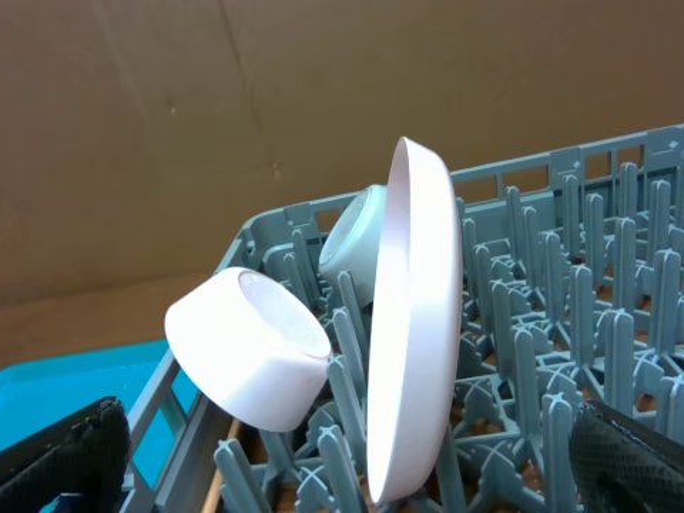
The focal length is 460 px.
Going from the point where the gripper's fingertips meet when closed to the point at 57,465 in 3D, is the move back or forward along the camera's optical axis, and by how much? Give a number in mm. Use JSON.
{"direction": "back", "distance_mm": 22}

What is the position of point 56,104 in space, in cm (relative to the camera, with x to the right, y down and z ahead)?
(-36.6, -19.5, 59.2)

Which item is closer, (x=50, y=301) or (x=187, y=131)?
(x=187, y=131)

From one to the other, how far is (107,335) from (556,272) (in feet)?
1.668

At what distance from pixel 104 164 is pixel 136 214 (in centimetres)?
7.7

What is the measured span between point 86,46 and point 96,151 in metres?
0.131

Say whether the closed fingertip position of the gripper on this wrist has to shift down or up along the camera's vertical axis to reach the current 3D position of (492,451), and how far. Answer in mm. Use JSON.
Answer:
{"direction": "down", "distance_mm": 83}

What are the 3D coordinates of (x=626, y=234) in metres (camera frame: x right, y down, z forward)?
(0.201, -0.016, 0.322)

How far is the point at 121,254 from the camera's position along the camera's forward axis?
0.689 m

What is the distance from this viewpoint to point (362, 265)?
372mm

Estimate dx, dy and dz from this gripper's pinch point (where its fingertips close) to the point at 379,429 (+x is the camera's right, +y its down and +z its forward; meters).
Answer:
(0.022, 0.069, 0.181)

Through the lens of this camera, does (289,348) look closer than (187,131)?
Yes

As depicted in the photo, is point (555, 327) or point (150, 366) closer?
point (555, 327)

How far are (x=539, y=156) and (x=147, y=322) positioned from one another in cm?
48.5

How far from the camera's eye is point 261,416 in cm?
26.1

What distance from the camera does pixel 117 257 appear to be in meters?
0.693

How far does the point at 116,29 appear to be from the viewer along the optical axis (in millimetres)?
541

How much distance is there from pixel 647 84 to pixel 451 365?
1.654 ft

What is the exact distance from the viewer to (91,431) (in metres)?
0.083

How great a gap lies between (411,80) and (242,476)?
1.499 feet

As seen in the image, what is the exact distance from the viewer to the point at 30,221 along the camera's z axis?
2.231 feet

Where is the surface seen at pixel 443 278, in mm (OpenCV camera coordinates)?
(41, 9, 183)

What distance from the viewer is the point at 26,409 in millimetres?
463

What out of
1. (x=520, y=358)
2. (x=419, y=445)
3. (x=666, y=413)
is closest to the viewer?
(x=419, y=445)

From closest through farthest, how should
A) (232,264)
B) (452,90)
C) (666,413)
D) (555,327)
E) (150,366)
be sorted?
(666,413)
(555,327)
(232,264)
(150,366)
(452,90)

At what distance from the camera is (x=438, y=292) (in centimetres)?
18.2

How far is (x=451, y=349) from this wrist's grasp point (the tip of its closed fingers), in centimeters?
9.9
